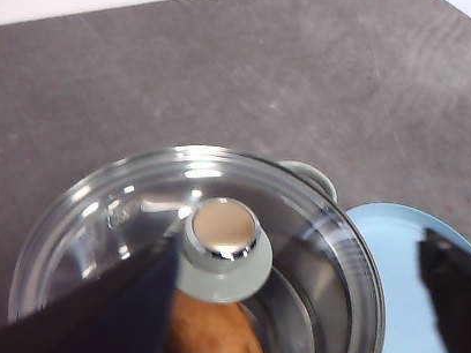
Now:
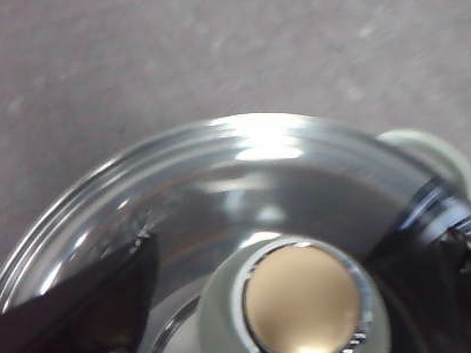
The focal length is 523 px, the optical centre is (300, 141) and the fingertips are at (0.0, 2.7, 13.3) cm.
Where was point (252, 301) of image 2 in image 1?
[198, 228]
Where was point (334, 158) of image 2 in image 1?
[249, 176]
